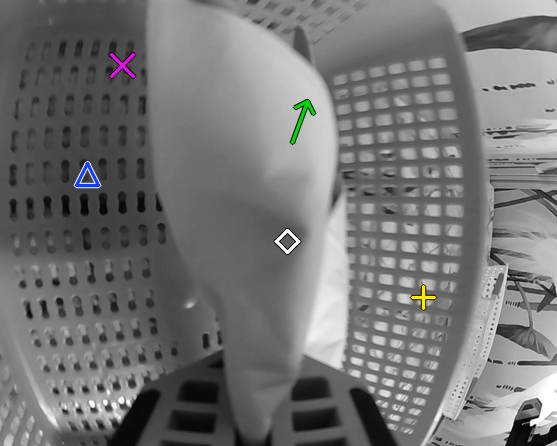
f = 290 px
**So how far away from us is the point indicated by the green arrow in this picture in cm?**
4.3 cm

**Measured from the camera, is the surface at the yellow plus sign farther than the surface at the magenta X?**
yes

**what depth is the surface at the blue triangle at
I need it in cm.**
11.1 cm

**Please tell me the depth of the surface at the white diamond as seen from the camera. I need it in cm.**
4.2 cm

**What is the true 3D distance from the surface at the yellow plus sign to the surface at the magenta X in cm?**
19.9 cm

